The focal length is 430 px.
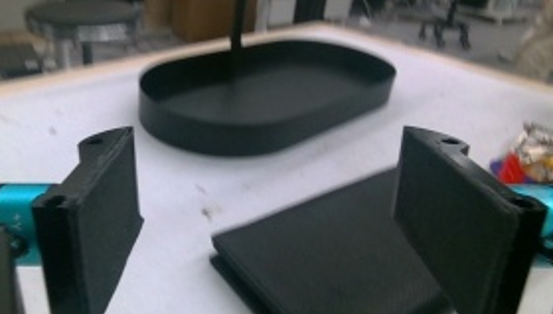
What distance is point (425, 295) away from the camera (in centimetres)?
21.3

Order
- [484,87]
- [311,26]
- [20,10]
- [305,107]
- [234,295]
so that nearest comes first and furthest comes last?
[234,295]
[305,107]
[484,87]
[311,26]
[20,10]

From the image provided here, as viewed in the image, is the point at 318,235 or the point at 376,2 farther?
the point at 376,2

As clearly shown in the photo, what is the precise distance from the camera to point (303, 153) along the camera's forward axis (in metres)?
0.348

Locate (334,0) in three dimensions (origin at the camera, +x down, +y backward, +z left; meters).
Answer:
(-0.967, -2.695, -0.353)

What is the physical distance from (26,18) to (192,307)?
1.127 m

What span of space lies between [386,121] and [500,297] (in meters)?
0.357

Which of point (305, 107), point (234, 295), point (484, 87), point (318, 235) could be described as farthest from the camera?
point (484, 87)

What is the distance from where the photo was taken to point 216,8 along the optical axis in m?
2.675

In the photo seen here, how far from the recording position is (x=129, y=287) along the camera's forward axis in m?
0.207

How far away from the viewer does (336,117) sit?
386 mm

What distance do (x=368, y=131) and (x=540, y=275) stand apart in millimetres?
178

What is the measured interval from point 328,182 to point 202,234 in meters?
0.108

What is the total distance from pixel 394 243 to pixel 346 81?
0.302 meters

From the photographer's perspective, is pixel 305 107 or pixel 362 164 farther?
pixel 305 107

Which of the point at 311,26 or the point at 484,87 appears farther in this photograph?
the point at 311,26

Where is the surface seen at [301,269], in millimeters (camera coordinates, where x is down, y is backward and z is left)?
(55, -214, -12)

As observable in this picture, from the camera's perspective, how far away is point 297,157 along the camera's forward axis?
34.1 cm

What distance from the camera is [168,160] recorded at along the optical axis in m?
0.311

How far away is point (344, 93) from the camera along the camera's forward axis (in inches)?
18.68

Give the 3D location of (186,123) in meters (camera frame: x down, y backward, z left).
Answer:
(-0.025, -0.311, 0.067)

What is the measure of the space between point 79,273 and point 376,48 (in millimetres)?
644

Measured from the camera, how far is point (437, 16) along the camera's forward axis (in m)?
3.802
